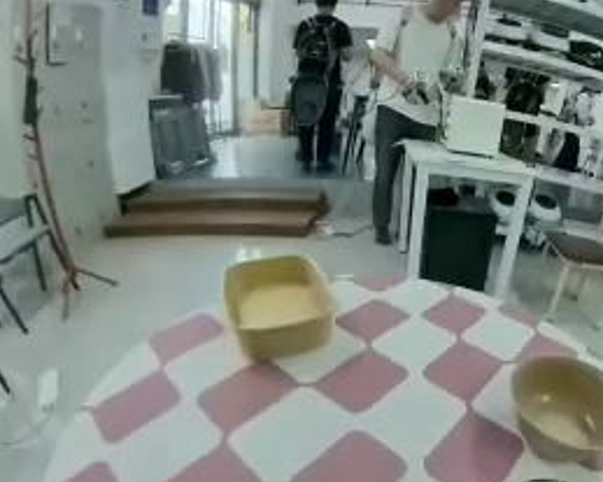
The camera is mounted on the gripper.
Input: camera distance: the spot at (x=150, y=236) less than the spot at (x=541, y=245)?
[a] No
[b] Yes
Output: a
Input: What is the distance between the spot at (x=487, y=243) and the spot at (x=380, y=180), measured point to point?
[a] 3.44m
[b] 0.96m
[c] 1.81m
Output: b
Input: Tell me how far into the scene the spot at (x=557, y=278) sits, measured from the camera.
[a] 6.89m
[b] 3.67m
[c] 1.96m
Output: c
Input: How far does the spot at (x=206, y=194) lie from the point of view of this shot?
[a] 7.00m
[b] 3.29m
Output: b
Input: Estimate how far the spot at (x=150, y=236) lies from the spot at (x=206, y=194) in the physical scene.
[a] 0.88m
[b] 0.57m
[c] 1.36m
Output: b
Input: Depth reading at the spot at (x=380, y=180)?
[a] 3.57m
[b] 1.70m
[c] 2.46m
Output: c
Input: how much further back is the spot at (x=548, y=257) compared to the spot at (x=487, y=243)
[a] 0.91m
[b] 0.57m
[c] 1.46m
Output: b
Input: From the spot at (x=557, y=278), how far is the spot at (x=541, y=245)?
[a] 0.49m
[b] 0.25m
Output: a
